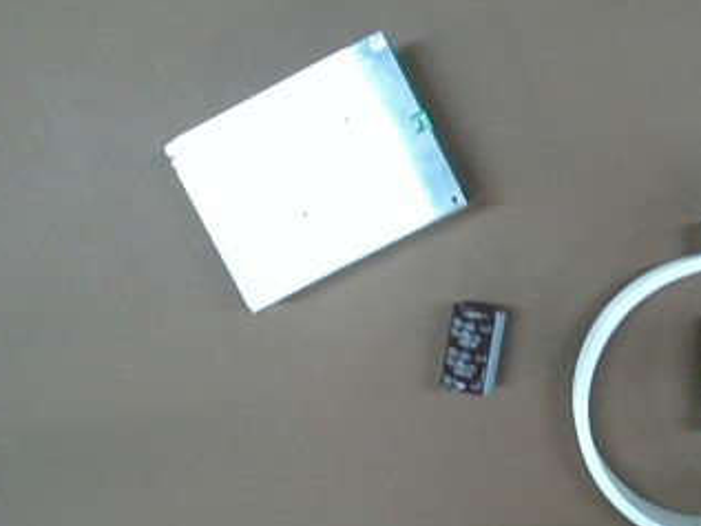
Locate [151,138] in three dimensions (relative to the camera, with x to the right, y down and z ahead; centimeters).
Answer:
(-11.1, -7.0, 50.9)

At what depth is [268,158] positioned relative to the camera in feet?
1.50

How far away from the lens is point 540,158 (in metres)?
0.47

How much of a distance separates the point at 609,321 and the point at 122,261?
28.0cm

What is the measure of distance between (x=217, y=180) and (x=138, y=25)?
110 millimetres

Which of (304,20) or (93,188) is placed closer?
(304,20)

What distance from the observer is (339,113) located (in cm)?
44.6

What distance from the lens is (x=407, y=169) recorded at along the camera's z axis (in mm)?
442

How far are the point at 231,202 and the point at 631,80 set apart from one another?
0.22 m

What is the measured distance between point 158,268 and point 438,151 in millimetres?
184

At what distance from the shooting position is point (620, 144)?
1.493 ft

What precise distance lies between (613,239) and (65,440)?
34.7cm

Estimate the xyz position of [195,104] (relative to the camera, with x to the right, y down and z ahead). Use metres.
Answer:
(-0.085, -0.089, 0.501)

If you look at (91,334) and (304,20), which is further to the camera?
(91,334)

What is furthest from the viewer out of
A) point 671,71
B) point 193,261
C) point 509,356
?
point 193,261

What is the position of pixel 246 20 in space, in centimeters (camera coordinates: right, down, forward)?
(-5.6, -13.4, 49.0)

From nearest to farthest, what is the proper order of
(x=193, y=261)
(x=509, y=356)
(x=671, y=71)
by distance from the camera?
(x=671, y=71)
(x=509, y=356)
(x=193, y=261)

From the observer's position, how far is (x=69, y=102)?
1.692 ft

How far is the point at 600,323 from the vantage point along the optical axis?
0.45 m

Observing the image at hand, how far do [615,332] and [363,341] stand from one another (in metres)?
0.14

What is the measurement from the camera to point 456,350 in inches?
18.14

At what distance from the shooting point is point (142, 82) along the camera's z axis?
50.6 centimetres

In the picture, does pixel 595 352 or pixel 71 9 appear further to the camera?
pixel 71 9
